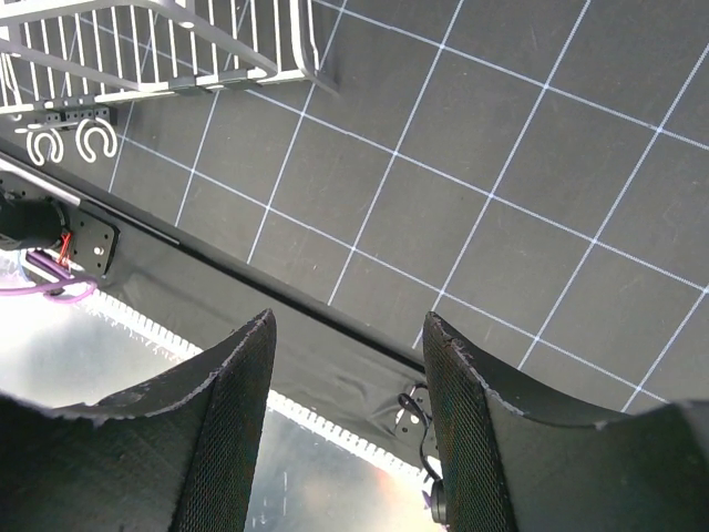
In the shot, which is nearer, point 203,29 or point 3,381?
point 203,29

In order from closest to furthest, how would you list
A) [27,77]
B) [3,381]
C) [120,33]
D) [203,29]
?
[203,29] → [120,33] → [27,77] → [3,381]

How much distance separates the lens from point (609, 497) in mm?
45

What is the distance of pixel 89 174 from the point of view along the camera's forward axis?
54.6 cm

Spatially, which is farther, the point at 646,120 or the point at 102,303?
the point at 102,303

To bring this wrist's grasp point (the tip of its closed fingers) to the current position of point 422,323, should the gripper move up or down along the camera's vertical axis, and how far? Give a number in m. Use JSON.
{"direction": "down", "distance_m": 0.043}

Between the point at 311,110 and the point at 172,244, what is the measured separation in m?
0.24

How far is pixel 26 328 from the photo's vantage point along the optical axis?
612mm

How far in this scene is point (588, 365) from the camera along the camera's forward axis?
0.42m

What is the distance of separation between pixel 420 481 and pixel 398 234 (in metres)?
0.28

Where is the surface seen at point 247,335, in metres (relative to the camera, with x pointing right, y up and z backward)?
(-0.029, -0.018, -0.115)

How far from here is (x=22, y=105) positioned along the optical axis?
21.32 inches

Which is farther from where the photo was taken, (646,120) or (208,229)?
(208,229)

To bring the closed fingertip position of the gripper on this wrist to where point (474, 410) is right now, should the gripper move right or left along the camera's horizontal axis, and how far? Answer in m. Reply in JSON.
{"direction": "right", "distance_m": 0.025}

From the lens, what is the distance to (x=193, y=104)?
0.49 m

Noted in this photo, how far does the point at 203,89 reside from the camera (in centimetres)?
46.8

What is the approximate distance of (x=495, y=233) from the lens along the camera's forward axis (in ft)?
1.40

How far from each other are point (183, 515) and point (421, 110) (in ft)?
1.36

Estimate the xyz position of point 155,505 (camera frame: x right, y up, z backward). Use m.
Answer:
(-0.030, -0.036, -0.064)

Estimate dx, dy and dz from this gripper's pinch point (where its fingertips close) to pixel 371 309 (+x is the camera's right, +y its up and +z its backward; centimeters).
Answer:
(2.0, -3.0, -32.5)

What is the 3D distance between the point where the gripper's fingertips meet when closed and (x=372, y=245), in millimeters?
317

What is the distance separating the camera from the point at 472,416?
84 mm

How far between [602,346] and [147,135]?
549 mm

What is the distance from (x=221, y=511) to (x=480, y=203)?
1.274 ft

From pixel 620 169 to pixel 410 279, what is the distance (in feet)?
0.72

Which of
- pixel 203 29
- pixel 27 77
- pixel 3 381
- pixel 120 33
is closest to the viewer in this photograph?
pixel 203 29

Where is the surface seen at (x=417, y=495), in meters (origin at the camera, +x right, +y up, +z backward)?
(0.070, -0.263, -0.492)
